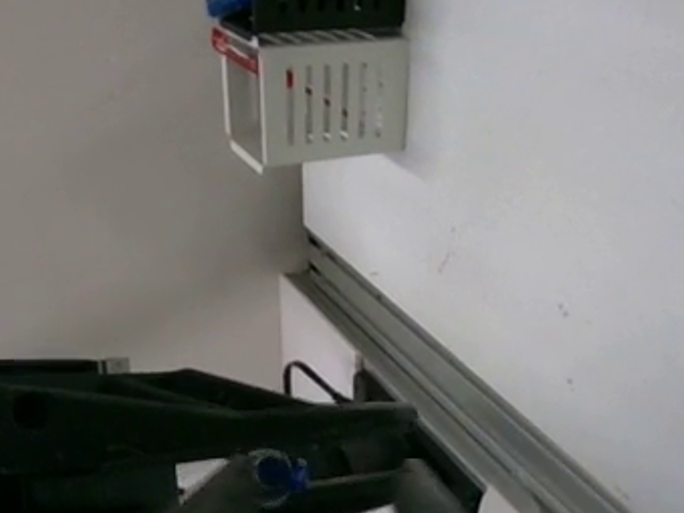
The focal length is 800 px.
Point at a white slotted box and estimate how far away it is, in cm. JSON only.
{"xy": [311, 95], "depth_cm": 51.4}
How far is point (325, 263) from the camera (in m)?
0.790
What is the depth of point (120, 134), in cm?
71.3
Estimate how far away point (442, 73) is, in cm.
49.8
